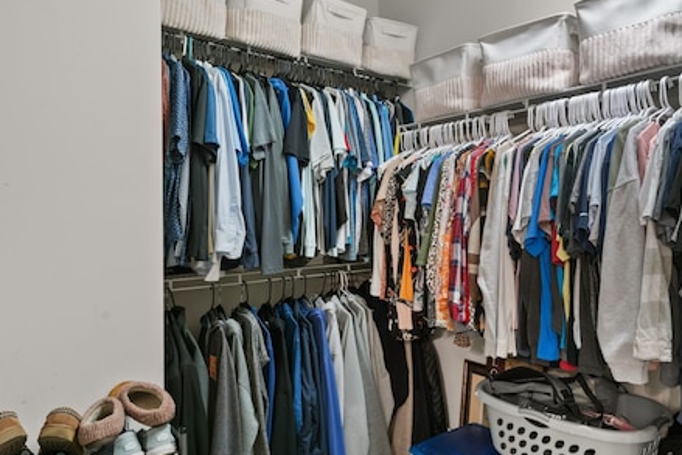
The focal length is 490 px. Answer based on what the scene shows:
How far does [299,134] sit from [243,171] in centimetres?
31

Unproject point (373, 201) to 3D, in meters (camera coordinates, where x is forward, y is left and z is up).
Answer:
(2.49, -0.17, 0.14)

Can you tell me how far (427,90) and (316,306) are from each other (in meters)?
1.22

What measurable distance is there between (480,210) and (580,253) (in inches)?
17.9

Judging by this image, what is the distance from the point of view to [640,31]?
156 centimetres

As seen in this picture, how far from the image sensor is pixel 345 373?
2422mm

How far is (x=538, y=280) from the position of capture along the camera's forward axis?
169cm

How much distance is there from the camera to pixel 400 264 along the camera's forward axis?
229 centimetres

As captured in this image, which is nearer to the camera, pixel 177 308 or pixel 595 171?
pixel 595 171

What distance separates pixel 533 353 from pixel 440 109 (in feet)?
4.06

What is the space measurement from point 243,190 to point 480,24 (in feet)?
4.88

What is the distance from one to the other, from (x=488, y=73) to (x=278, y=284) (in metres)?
1.49

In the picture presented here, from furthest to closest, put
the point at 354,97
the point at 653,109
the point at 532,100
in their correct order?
the point at 354,97, the point at 532,100, the point at 653,109

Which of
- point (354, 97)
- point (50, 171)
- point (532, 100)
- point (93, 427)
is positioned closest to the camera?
point (93, 427)

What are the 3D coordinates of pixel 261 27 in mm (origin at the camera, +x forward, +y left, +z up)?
(2251, 356, 917)

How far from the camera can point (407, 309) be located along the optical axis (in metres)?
2.23

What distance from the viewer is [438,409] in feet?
8.49

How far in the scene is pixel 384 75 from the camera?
2.72 metres

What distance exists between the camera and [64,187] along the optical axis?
52.7 inches

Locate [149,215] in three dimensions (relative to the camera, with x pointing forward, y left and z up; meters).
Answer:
(1.47, 0.55, 0.04)

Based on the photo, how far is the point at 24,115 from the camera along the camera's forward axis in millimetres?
1288

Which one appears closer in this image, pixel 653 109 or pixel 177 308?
pixel 653 109
